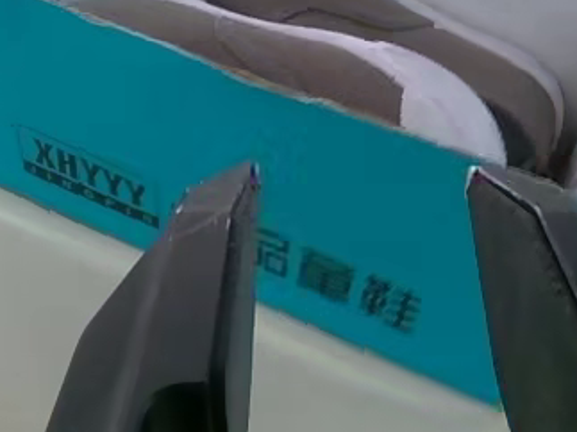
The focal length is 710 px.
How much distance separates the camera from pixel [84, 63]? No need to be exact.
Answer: 20 centimetres.
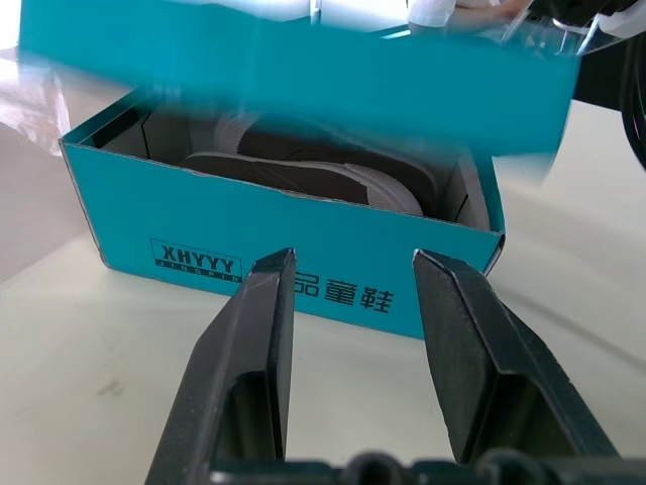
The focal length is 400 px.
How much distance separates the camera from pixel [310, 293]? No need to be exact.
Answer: 22 centimetres.
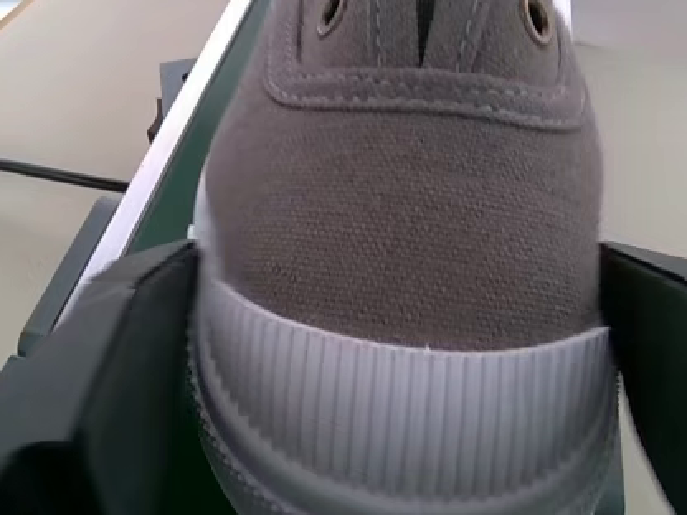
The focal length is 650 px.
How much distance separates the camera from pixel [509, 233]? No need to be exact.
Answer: 8 centimetres.
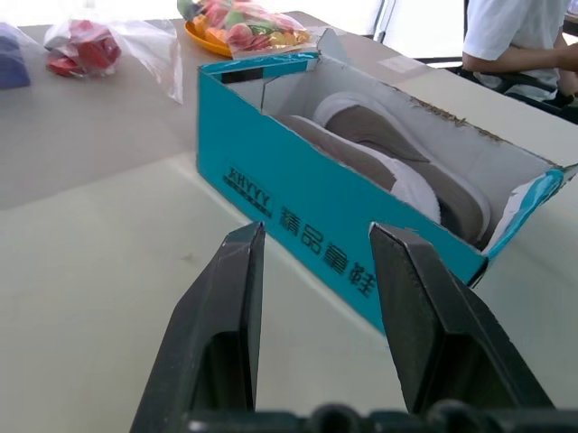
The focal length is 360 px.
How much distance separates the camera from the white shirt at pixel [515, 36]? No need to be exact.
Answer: 109 centimetres.
